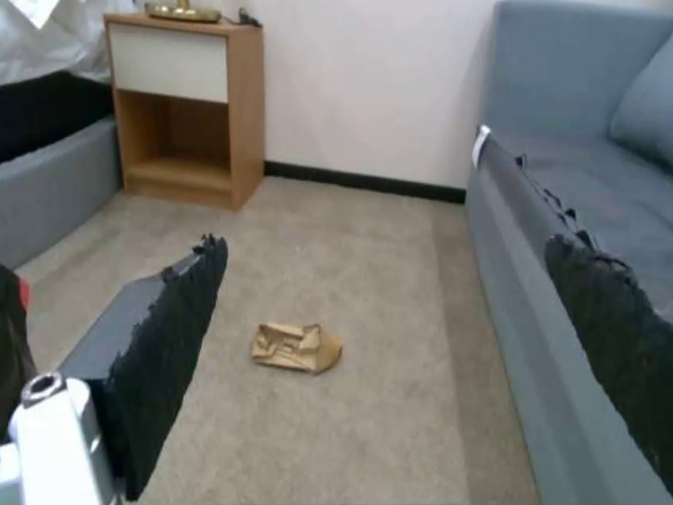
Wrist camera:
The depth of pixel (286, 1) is one hundred forty-three centimetres.
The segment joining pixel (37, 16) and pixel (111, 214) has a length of forty-seven centimetres.
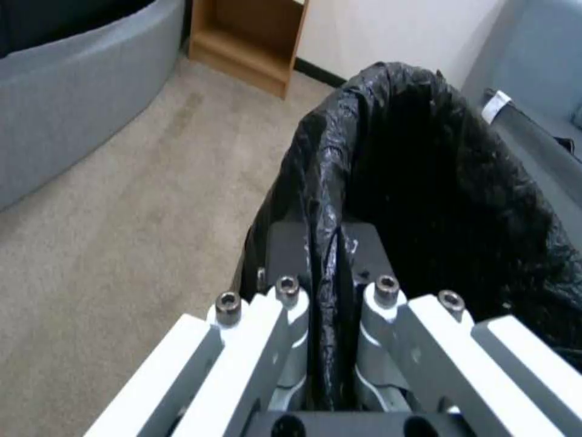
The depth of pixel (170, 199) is sixty-seven centimetres.
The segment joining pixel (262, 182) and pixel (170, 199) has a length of twenty-five centimetres.
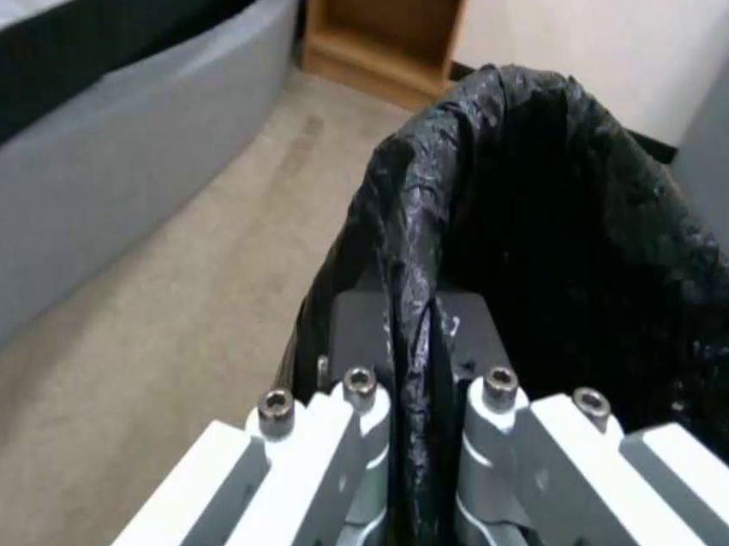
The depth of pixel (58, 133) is forty-seven centimetres.
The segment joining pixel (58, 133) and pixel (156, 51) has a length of twenty centimetres.
